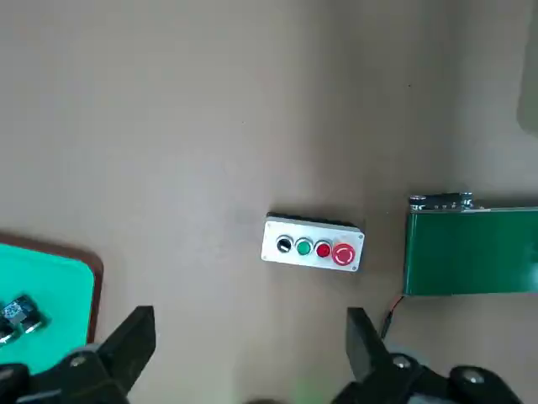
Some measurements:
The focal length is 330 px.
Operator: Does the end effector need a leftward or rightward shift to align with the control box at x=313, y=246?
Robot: right
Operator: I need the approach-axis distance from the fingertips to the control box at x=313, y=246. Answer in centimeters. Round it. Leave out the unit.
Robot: 39
